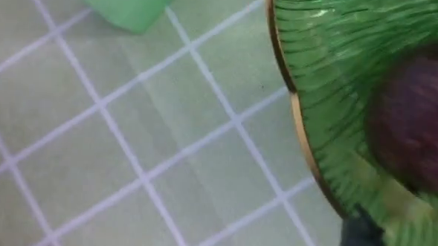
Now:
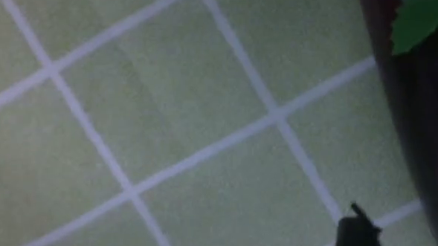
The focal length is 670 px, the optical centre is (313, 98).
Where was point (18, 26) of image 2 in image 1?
out of view
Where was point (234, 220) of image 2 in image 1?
out of view
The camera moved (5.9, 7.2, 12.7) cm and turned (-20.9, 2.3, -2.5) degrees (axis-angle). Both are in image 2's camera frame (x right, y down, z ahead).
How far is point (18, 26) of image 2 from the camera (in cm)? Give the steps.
In image 1: out of view, so can't triangulate
Estimated depth ≈ 18.0 cm
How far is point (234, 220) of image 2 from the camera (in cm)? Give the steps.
In image 1: out of view, so can't triangulate
Estimated depth ≈ 18.5 cm
